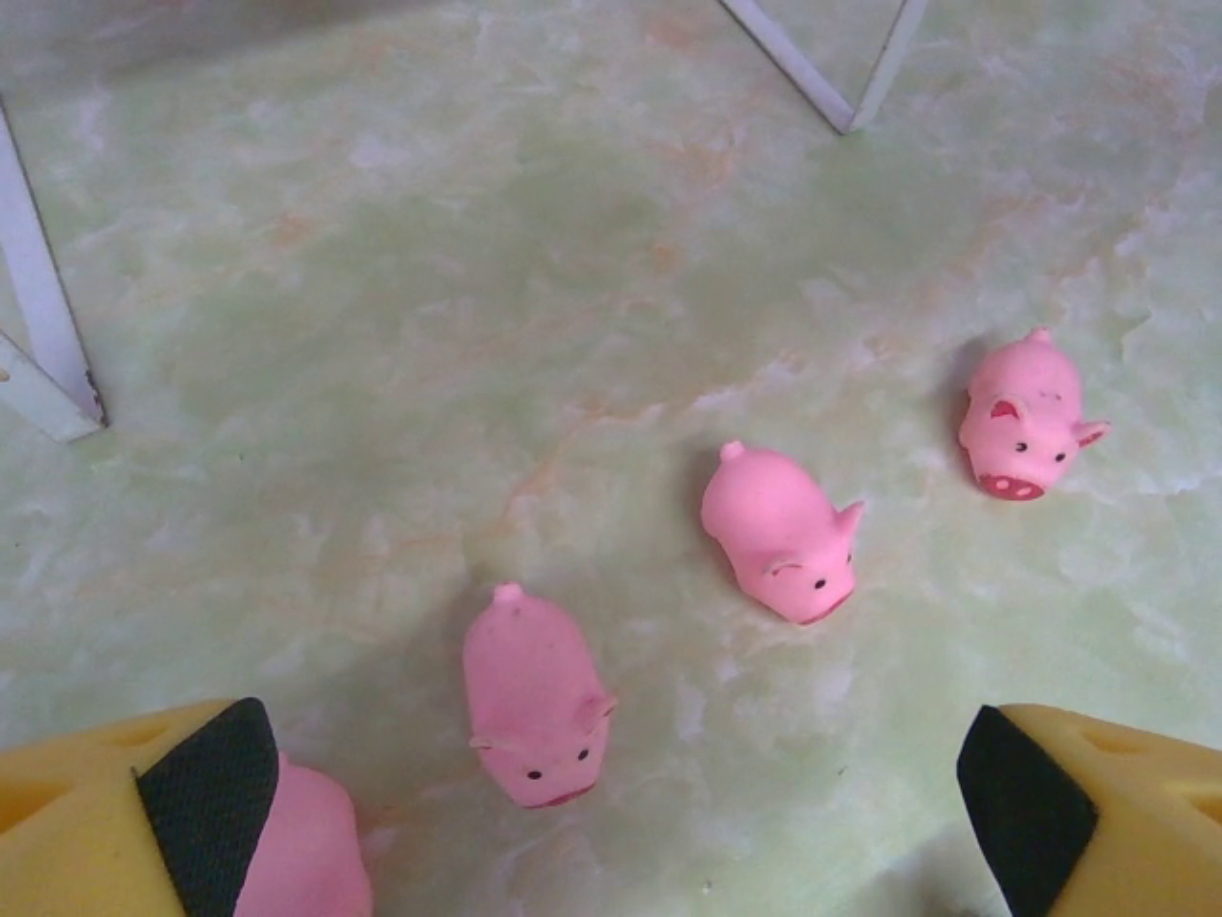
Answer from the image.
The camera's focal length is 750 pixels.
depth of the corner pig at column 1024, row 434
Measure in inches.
8.1

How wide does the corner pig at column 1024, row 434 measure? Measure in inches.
1.4

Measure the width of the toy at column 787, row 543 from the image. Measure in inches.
1.7

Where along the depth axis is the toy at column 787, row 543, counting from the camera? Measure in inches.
7.3

